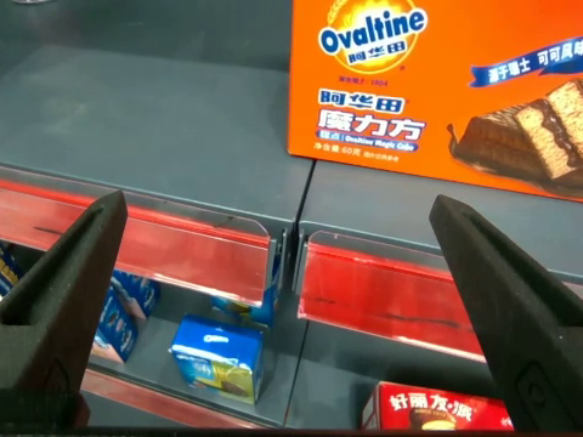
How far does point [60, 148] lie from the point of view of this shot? approx. 22.8 cm
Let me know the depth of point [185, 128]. approx. 24.2 cm
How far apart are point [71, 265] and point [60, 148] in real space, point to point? approx. 17.8 cm
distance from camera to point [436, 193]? approx. 20.9 cm
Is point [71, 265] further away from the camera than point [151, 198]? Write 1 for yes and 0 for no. 0
